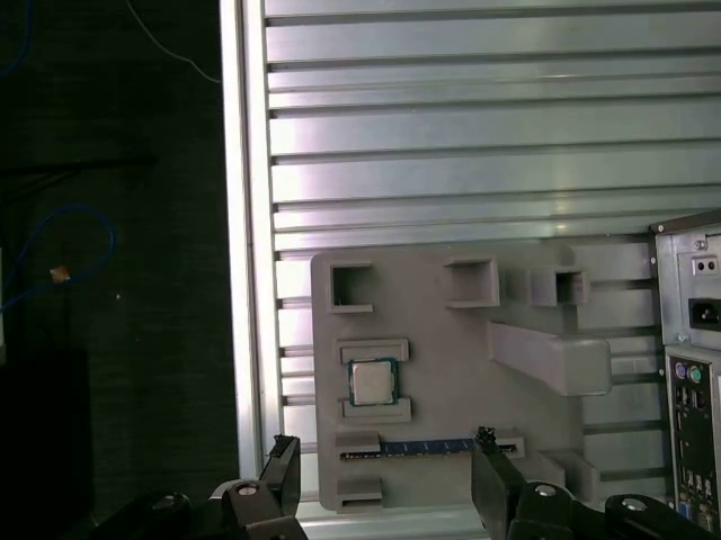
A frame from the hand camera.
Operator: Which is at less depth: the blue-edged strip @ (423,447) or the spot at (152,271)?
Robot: the blue-edged strip @ (423,447)
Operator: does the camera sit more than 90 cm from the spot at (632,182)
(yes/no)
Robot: no
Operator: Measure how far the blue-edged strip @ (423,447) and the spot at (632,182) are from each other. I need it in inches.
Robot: about 11.2 in
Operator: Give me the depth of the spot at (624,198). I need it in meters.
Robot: about 0.378 m
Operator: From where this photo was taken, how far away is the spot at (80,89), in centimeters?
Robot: about 121.8 cm
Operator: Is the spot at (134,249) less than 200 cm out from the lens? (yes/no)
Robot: yes
